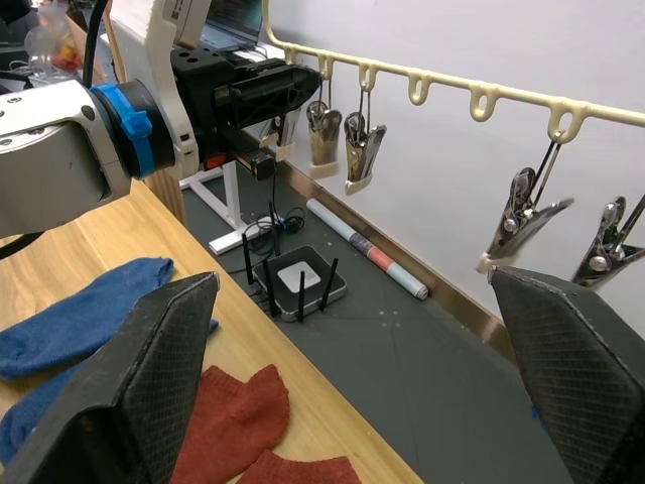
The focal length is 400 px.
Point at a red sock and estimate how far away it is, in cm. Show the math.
Position in the image: (272, 469)
Edges: (251, 466), (351, 466)
Span in the image = 351 - 251 = 100 px
Real span: about 7.4 cm
Distance from the camera = focal length * real span / span in the image = 400 * 7.4 / 100 = 29.6 cm
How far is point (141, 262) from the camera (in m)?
0.44
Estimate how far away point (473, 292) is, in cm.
114.0
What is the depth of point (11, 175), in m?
0.17
